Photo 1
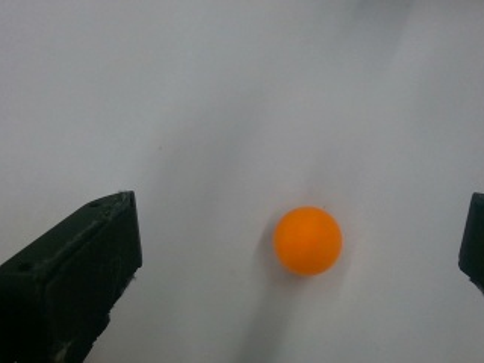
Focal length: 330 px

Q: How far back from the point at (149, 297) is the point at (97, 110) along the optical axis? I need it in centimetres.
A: 5.3 centimeters
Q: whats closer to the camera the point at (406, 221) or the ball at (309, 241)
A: the ball at (309, 241)
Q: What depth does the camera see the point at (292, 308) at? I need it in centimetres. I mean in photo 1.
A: 20.3 centimeters
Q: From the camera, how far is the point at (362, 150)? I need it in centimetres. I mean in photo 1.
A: 22.5 centimeters
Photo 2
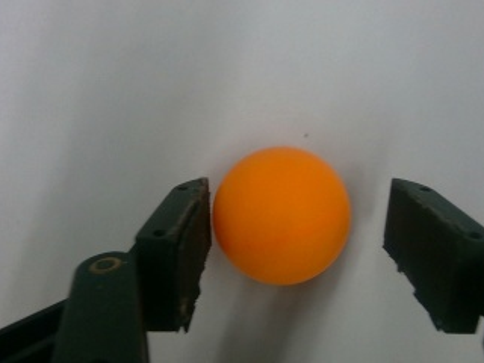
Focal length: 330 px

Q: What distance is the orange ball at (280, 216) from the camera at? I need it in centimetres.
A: 8.7 centimeters
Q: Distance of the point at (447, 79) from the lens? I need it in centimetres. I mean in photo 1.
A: 23.0 centimeters
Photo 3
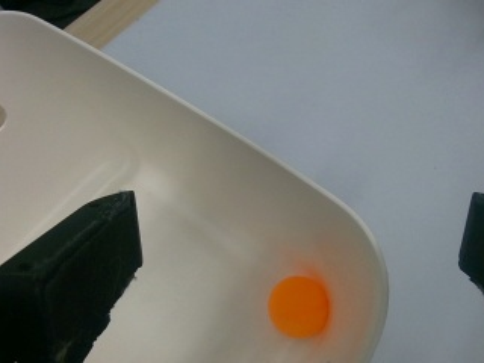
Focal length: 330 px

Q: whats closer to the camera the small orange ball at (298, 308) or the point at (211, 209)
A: the small orange ball at (298, 308)
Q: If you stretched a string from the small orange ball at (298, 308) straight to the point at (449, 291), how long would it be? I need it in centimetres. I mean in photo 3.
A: 11.8 centimeters
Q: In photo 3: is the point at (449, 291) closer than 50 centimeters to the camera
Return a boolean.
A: true
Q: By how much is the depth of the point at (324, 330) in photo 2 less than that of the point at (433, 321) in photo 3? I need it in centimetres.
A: 10.6 centimeters
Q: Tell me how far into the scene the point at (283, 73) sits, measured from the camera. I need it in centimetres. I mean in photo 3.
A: 34.4 centimeters
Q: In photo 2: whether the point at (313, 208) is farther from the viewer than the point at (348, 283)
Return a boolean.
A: false
